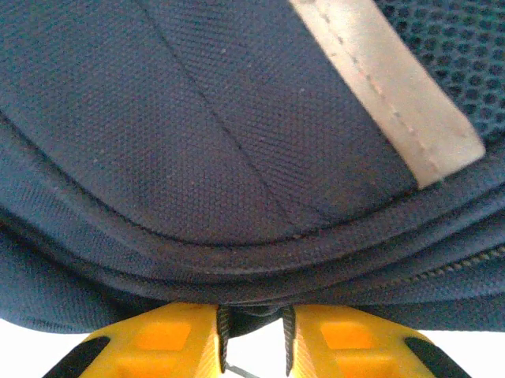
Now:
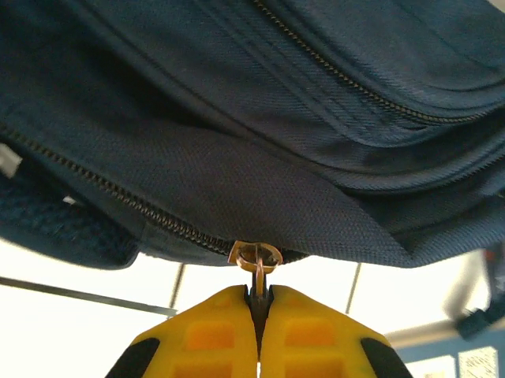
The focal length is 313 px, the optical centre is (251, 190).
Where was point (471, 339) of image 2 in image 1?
out of view
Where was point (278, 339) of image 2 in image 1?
on the gripper
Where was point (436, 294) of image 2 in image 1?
out of view
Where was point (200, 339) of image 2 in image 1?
on the gripper
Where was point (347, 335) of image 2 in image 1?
on the gripper
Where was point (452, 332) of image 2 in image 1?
out of view
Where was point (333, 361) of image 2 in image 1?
on the gripper
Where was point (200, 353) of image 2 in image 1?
on the gripper
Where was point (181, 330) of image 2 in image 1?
on the gripper
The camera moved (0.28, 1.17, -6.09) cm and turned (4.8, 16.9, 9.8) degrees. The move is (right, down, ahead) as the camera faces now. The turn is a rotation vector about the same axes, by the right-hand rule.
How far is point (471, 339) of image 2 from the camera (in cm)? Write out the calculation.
Match in image 1: out of view, so can't triangulate
Depth by eye ≈ 19.1 cm
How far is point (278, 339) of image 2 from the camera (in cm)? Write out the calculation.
Match in image 1: it moves with the camera, so can't triangulate
Depth by eye ≈ 6.4 cm
